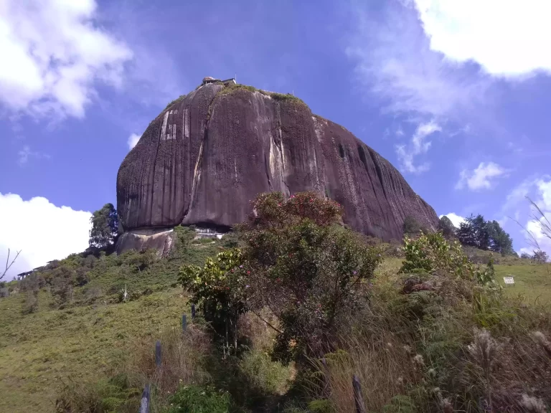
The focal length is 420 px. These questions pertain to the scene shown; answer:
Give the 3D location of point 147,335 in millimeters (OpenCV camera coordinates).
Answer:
(-3523, 3562, 11508)

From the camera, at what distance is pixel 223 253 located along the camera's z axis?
1118 cm

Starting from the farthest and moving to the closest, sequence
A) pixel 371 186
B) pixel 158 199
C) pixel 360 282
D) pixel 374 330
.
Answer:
pixel 371 186, pixel 158 199, pixel 360 282, pixel 374 330

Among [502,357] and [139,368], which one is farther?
[139,368]

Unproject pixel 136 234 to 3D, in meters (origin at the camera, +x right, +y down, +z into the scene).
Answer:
(-14.44, 2.95, 43.50)

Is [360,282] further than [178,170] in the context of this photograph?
No

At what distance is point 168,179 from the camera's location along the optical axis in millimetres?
45812

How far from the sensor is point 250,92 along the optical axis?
51375 mm

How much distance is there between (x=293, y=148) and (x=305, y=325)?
45752 millimetres

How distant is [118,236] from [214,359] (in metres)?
42.3

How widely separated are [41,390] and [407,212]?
2233 inches

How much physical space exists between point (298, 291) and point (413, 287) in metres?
2.26

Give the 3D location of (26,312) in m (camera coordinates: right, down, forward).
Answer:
(-14.87, 6.36, 24.95)

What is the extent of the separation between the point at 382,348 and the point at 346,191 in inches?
1895

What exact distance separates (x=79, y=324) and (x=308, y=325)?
44.7 ft

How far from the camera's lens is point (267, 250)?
826 centimetres

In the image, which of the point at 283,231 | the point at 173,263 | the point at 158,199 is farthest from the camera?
the point at 158,199

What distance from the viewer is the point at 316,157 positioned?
170ft

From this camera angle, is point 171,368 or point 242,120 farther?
point 242,120

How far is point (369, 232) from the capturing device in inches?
2004

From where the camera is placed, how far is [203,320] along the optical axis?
10734 mm

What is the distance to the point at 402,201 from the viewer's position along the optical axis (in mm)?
61688

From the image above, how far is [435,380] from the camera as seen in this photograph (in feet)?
12.6
